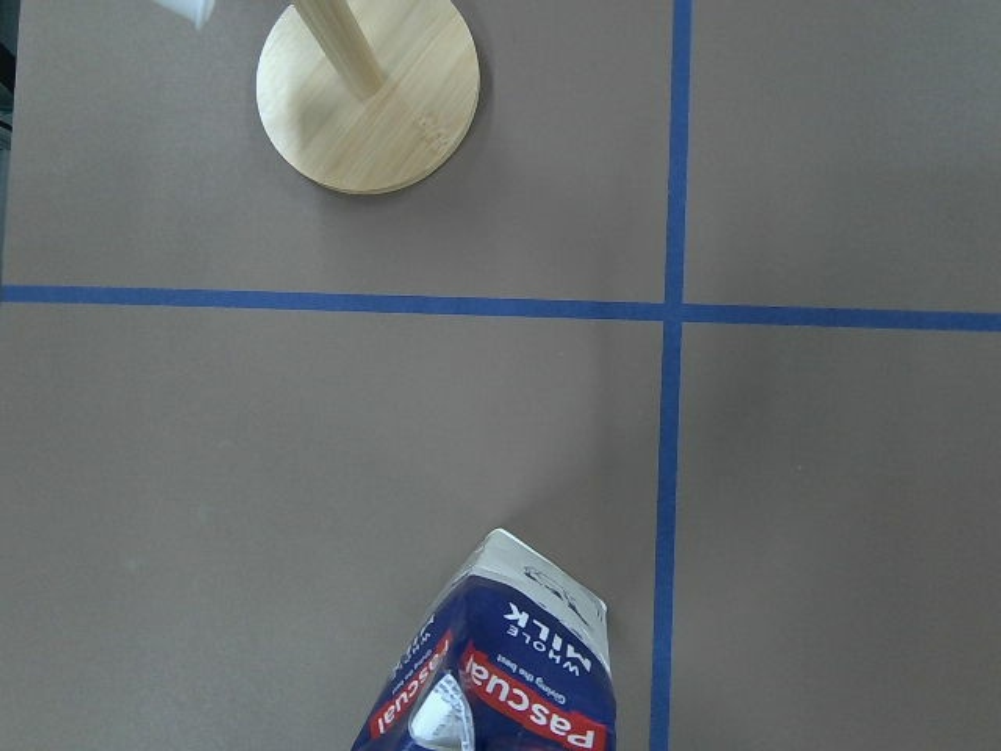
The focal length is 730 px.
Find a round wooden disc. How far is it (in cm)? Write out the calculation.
Position in the image: (377, 144)
Edges: (257, 97), (477, 97)
Apparent span = 477 - 257 = 220 px
True span ≈ 12.5 cm
Depth = focal length × true span / apparent span = 730 × 12.5 / 220 = 41.5 cm
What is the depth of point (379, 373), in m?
0.411
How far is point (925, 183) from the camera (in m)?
0.391
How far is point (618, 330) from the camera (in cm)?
40.1
